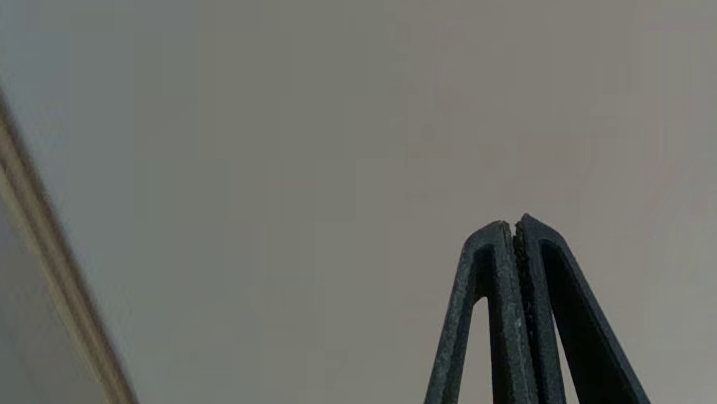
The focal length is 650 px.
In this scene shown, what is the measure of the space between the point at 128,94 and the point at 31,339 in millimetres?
374

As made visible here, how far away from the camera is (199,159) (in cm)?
56.3

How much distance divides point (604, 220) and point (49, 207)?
0.49 meters

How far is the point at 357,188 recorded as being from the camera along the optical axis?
0.54 meters

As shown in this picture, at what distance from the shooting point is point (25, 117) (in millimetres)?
588

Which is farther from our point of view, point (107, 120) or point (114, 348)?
point (114, 348)

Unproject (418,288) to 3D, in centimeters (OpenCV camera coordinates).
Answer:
(5.6, 7.7, 57.4)

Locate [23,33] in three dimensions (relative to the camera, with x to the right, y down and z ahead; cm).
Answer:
(-24.6, -12.4, 54.6)

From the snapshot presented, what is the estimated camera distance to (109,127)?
570 mm

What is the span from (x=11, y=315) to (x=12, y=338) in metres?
0.04

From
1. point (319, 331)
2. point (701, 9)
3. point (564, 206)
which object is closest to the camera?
point (701, 9)

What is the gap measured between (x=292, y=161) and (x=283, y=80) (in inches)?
2.61

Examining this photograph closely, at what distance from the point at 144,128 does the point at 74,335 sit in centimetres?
30.3

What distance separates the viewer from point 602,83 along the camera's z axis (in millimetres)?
443

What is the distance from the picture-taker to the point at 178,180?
580 mm

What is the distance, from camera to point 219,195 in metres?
0.58

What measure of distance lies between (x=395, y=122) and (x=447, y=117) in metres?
0.04

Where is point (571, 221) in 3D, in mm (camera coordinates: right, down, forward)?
(171, 15, 501)

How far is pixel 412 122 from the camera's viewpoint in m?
0.50

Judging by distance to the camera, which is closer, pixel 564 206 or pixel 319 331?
pixel 564 206

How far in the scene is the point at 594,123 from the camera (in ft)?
1.50

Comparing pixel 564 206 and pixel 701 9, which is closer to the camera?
pixel 701 9

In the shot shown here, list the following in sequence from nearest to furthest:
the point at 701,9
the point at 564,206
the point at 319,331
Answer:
1. the point at 701,9
2. the point at 564,206
3. the point at 319,331
